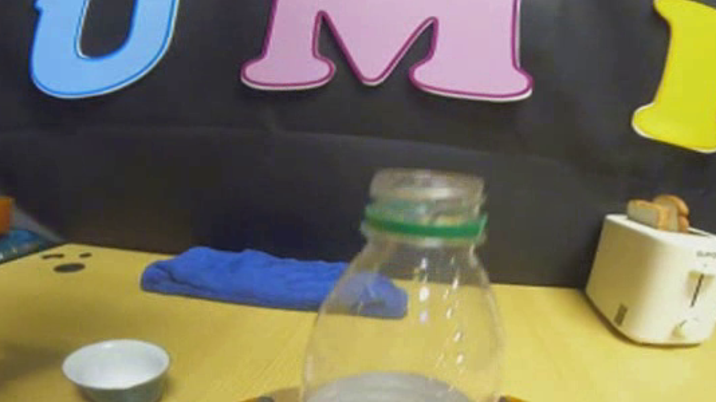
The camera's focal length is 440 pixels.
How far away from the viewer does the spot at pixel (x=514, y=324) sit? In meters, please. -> 0.576 meters.
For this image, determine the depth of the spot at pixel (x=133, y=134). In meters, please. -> 0.736 meters.
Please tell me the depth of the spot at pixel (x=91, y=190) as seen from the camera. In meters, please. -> 0.724 meters.
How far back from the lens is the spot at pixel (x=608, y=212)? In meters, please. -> 0.718 meters.
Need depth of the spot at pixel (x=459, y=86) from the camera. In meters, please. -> 0.682 meters.
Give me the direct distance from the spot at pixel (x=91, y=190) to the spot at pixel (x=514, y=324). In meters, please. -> 0.773 meters.
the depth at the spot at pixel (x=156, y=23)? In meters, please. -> 0.681 meters.
